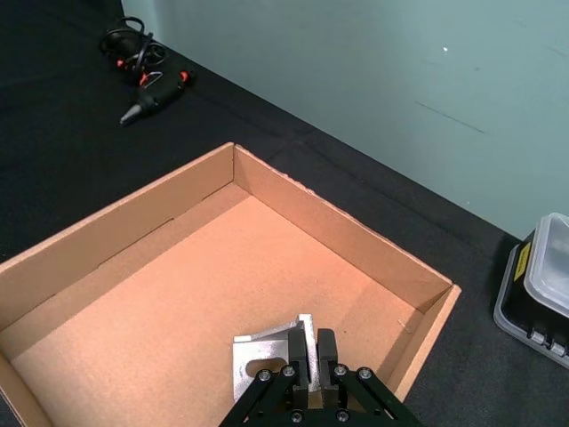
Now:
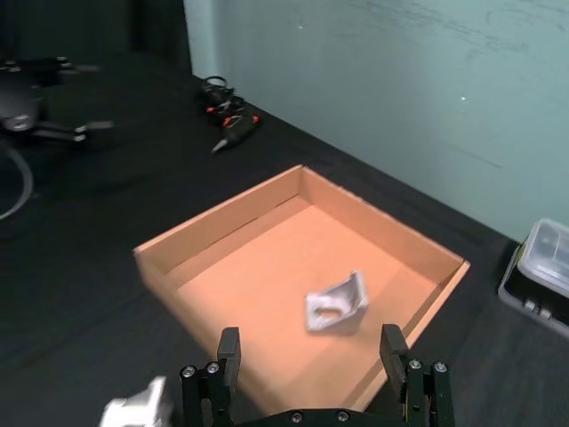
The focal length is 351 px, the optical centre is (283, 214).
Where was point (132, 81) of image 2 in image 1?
[21, 22]
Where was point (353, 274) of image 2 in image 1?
[300, 321]
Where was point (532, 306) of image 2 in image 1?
[540, 339]
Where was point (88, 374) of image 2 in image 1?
out of view
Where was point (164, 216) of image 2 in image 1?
[35, 221]
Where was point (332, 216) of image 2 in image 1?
[279, 211]
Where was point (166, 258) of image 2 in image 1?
[15, 298]
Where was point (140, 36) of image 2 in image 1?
out of view
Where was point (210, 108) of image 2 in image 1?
[120, 62]
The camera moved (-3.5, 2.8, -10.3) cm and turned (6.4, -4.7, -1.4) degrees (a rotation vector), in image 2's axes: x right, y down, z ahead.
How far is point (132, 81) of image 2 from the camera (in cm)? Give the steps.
In image 1: (21, 22)
Lens distortion: small
With the camera's turn undone = (21, 22) rotated by (-6.4, 4.7, 1.4) degrees = (79, 73)
Parallax in x = 79 - 132 = -53 px
Pixels from centre = 79 - 283 = -204 px
Depth = (focal length × move right - pixels from centre × move ahead) / parallax = (351 × (-3.5) - (-204) × (-10.3)) / (-53) = (-1228.5 - 2101.2) / (-53) = -3329.7 / (-53) = 62.8 cm
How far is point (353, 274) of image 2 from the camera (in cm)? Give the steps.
In image 1: (300, 321)
Lens distortion: small
With the camera's turn undone = (300, 321) rotated by (-6.4, 4.7, 1.4) degrees = (327, 367)
Parallax in y = 367 - 274 = 93 px
Pixels from centre = 367 - 214 = 153 px
Depth = (focal length × move down - pixels from centre × move ahead) / parallax = (351 × 2.8 - 153 × (-10.3)) / 93 = (982.8 - (-1575.9)) / 93 = 2558.7 / 93 = 27.5 cm
